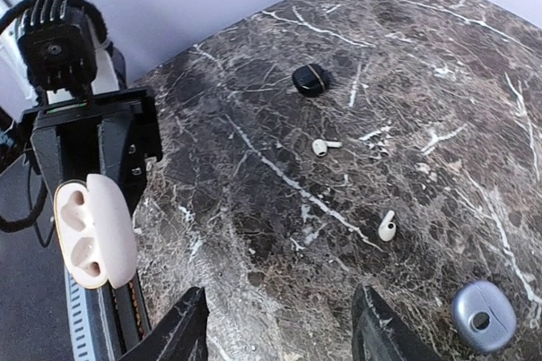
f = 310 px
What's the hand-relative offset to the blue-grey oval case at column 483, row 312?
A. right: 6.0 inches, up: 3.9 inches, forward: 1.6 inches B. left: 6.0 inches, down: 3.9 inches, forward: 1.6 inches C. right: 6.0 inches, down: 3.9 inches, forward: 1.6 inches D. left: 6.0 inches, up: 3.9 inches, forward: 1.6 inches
C.
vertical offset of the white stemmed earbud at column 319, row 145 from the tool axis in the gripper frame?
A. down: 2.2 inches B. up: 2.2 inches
A.
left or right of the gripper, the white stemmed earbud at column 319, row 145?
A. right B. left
A.
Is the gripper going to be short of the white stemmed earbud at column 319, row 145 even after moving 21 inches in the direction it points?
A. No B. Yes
A.
